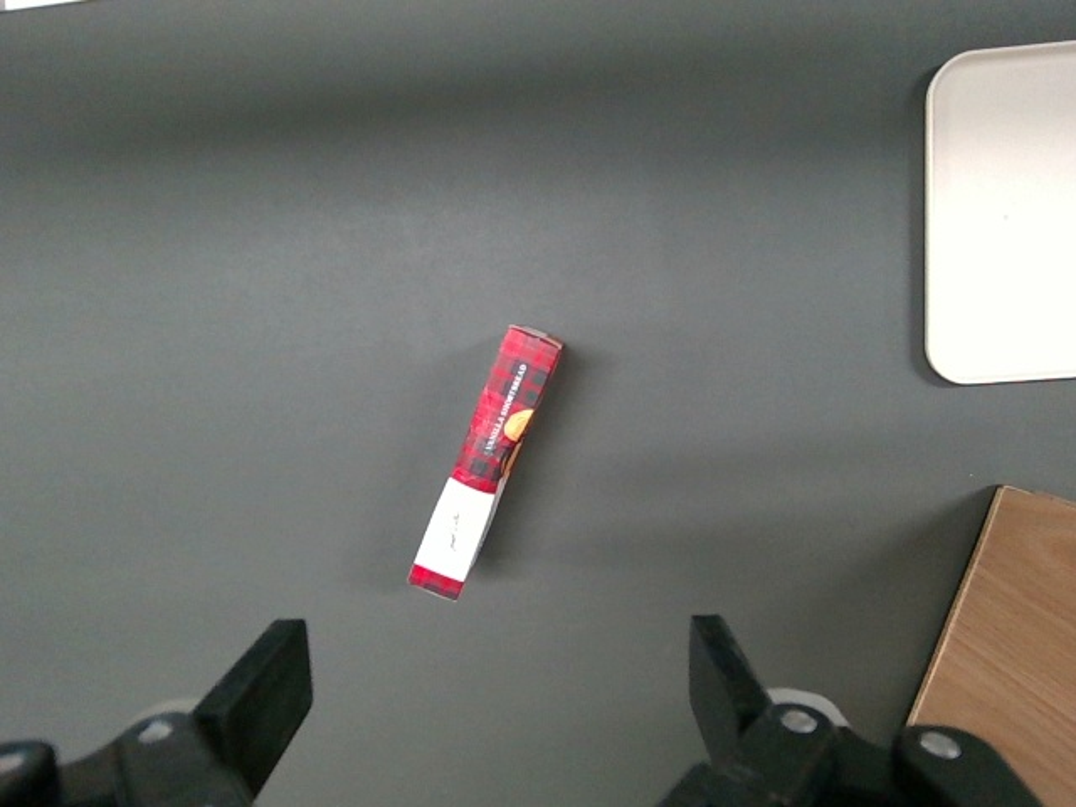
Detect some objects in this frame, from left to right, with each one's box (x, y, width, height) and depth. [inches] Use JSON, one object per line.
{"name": "red and white box", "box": [409, 324, 154, 276], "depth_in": 19.0}
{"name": "white plastic tray", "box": [926, 42, 150, 341], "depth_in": 20.4}

